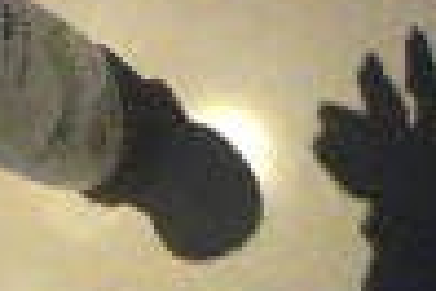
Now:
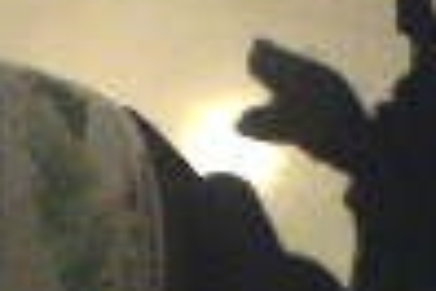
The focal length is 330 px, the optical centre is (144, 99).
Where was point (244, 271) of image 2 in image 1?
[154, 123]
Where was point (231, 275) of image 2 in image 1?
[146, 127]
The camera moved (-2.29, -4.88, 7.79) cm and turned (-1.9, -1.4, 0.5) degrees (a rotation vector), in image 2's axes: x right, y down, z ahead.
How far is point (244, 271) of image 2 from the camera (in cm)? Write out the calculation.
Same point in image 1: (154, 123)
Lens distortion: too large to triangulate
Depth: about 9.8 cm
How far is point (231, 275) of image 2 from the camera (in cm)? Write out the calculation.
Same point in image 1: (146, 127)
Lens distortion: too large to triangulate
Depth: about 9.9 cm
